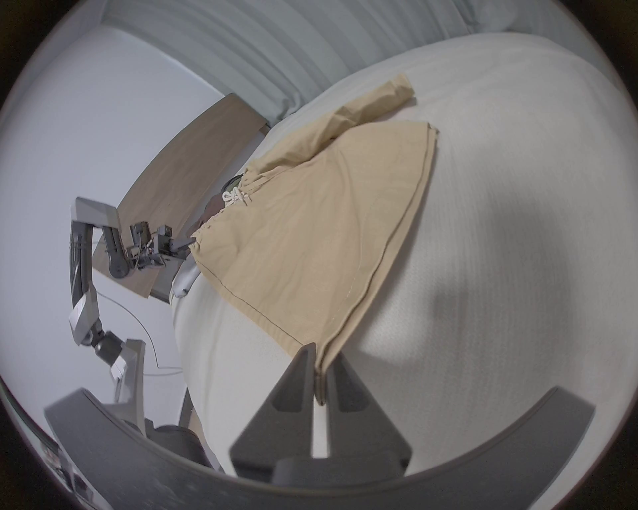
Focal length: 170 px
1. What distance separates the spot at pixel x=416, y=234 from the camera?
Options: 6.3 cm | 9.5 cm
9.5 cm
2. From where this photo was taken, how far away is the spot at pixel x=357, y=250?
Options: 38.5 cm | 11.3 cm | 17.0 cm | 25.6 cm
11.3 cm
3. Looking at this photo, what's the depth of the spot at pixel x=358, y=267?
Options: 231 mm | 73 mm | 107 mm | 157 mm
107 mm
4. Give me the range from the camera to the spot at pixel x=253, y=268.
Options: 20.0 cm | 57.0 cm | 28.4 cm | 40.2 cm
20.0 cm
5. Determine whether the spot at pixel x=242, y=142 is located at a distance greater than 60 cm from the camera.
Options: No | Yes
Yes
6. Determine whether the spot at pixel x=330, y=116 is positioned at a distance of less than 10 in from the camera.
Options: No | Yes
Yes
